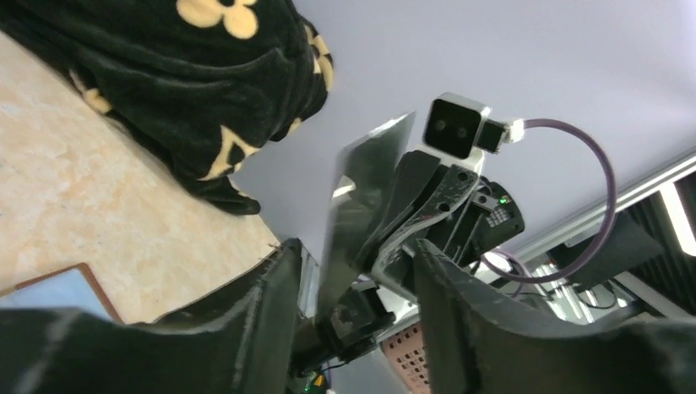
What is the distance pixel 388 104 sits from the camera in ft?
2.354

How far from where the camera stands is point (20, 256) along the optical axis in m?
0.270

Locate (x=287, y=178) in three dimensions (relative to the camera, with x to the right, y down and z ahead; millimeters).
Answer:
(-124, -37, 759)

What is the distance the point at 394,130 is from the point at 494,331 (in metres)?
0.089

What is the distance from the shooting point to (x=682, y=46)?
685mm

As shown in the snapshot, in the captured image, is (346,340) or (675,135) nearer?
(346,340)

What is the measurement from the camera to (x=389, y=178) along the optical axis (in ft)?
0.493

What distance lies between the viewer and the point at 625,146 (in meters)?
0.751

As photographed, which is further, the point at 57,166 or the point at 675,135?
the point at 675,135

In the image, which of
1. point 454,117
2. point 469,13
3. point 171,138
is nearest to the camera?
point 454,117

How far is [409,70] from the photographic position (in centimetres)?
69.8

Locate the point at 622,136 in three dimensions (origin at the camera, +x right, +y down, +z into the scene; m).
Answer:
(0.577, -0.127, 0.744)

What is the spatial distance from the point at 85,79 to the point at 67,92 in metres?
0.024

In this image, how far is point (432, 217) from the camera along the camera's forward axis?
22.6 cm

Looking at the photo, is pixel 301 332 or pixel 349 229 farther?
pixel 301 332

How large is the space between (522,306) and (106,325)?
3.03 inches

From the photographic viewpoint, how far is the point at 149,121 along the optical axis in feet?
1.487

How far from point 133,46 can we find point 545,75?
697 millimetres

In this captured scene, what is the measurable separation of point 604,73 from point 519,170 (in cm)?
24.2

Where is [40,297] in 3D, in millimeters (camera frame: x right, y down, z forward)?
(-214, 70, 257)

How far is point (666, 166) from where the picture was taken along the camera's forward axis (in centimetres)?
75.5

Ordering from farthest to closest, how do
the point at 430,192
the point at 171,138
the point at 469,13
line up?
the point at 469,13 → the point at 171,138 → the point at 430,192

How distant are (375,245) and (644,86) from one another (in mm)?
821
